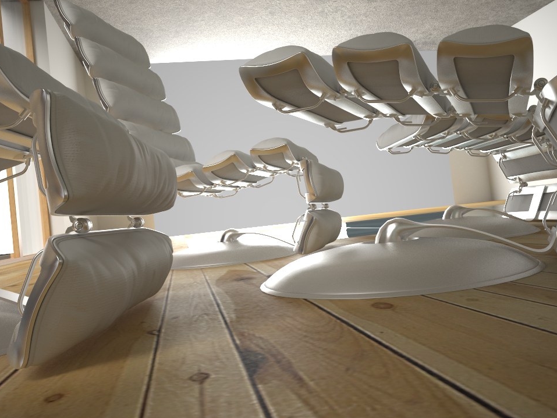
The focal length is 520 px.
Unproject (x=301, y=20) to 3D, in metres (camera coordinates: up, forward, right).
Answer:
(2.28, 6.19, 0.28)

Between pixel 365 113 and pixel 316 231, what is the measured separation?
1.69ft

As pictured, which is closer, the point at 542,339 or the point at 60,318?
the point at 542,339

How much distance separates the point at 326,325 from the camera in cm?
64

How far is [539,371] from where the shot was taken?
0.40m

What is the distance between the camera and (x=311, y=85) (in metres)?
0.87

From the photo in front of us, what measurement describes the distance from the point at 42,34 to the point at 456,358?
543 cm

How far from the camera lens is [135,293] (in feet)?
2.49

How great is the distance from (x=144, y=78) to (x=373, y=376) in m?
1.85

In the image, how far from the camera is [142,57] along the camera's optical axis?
7.22ft

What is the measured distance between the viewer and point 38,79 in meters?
0.66

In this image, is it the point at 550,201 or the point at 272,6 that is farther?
the point at 272,6

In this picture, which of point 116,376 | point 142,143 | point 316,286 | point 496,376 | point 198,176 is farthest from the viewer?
point 198,176

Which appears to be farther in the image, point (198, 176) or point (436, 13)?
point (436, 13)

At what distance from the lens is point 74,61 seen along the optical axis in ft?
20.9

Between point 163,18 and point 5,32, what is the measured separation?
6.35 feet

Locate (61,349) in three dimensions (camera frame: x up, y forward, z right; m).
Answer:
(-0.15, 0.56, -0.23)

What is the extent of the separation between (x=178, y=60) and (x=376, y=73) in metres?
6.87

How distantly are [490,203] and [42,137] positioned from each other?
649 centimetres

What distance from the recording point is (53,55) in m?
5.21

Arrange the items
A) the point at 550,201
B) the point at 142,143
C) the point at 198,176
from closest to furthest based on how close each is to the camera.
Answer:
1. the point at 142,143
2. the point at 550,201
3. the point at 198,176

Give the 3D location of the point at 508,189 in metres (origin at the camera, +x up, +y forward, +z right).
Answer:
(0.29, 7.72, 3.46)

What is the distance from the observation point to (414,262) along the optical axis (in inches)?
33.3
